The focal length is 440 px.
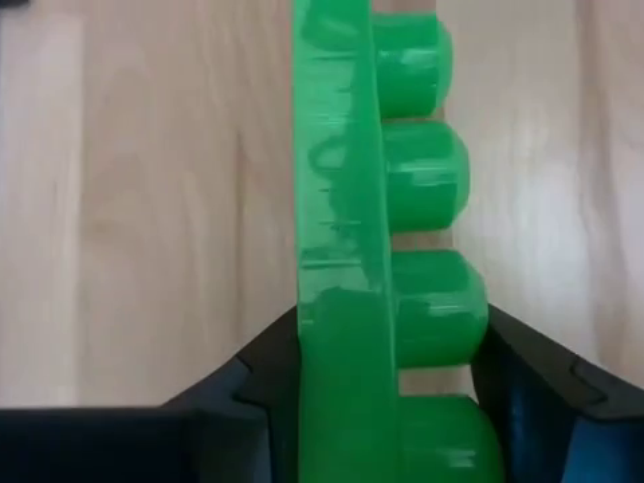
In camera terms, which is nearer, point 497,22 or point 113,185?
point 497,22

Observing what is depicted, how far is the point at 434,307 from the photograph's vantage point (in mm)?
83

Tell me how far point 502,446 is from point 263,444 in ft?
0.159

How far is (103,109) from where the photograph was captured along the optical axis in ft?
0.576

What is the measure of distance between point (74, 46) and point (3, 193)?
67mm

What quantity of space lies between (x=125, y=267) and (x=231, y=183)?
0.052 meters

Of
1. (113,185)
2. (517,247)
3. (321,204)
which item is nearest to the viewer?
(321,204)

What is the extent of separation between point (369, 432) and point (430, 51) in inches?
3.15

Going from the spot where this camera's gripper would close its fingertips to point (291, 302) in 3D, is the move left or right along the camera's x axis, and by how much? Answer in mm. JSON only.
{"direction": "left", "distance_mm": 28}

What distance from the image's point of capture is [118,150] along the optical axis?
17.2 centimetres

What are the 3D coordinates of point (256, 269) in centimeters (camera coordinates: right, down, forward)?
(-2.2, 0.9, 14.9)

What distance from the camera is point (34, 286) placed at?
0.178 metres

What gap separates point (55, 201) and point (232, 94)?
84mm

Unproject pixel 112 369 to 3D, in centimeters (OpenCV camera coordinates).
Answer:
(-7.6, 4.7, 16.3)

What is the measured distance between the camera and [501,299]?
12.4cm

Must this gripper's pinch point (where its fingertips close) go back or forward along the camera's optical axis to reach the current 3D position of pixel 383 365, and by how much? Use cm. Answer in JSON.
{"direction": "back", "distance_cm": 3.3}

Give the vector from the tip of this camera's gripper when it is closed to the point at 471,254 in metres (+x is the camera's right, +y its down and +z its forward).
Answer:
(0.027, -0.015, 0.020)

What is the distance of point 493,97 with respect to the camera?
0.131 m

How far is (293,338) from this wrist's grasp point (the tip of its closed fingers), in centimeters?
3.4

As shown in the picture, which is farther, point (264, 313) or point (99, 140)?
point (99, 140)

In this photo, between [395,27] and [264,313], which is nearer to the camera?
[395,27]

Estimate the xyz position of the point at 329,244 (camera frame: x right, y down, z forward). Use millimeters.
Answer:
(2, 1, 82)

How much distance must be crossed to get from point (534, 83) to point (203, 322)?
0.133 meters

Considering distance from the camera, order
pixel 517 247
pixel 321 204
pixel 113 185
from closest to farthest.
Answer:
1. pixel 321 204
2. pixel 517 247
3. pixel 113 185

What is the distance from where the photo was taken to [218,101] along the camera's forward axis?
0.526 ft

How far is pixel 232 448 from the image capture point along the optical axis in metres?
0.052

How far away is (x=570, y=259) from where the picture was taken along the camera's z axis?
0.119m
